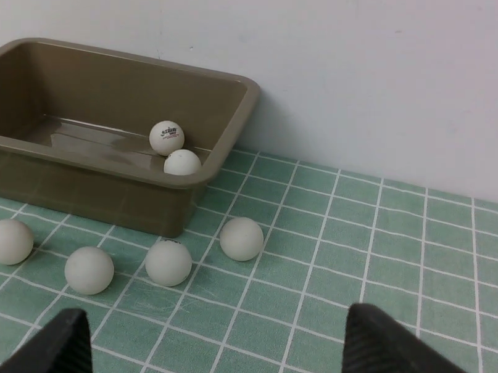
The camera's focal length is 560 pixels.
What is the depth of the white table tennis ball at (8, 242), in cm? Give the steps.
Real span ≈ 3.9 cm
Opposite edges: (8, 219), (8, 264)
Span in pixels = 264 − 219 = 45 px
Depth = focal length × real span ÷ span in pixels = 560 × 3.9 ÷ 45 = 48.5 cm
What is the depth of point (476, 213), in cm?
59.8
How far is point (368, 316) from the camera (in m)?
0.11
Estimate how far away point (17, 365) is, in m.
0.09
